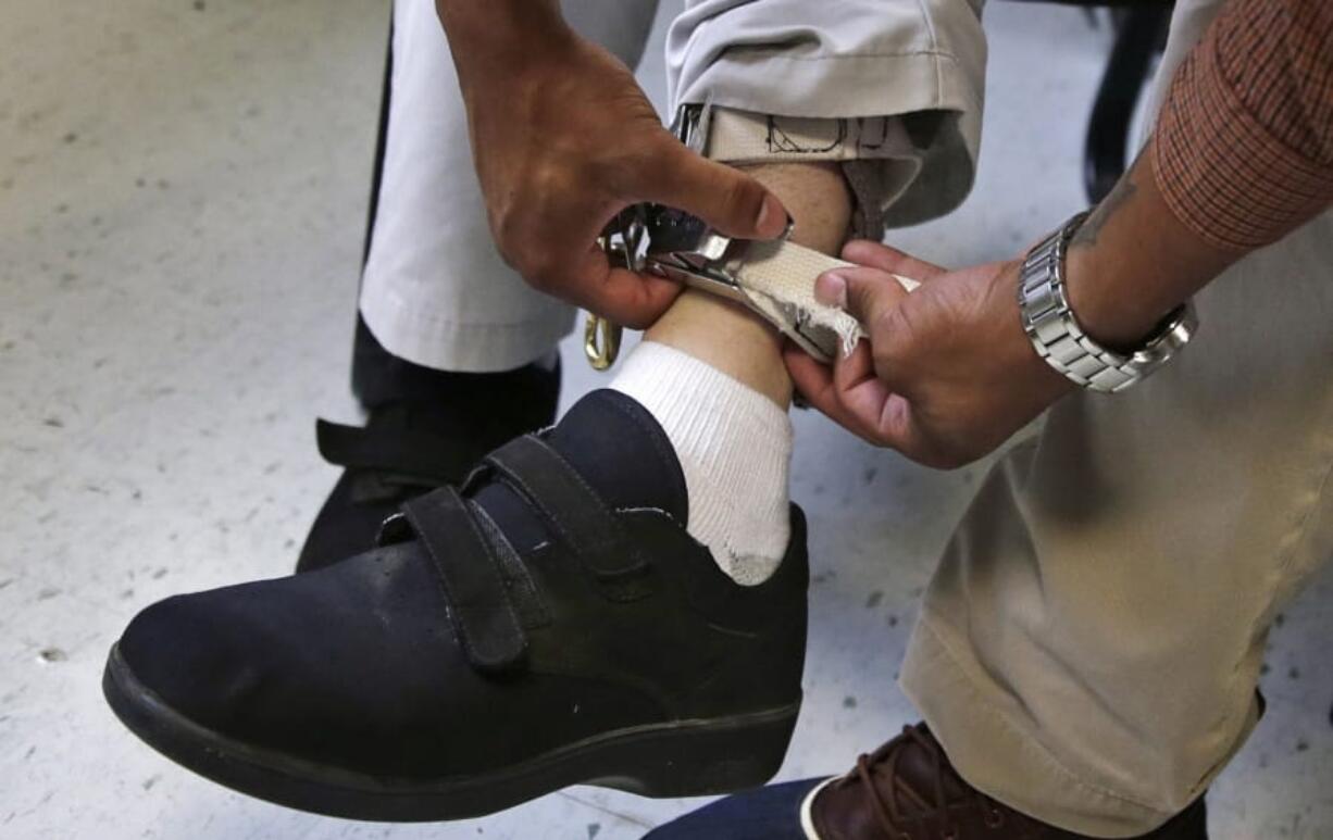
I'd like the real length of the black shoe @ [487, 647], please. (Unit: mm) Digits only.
287
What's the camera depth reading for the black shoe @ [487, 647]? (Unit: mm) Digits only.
824
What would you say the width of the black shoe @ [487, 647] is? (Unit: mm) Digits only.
135
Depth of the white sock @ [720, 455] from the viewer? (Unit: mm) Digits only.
878
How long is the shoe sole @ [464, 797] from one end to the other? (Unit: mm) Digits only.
276
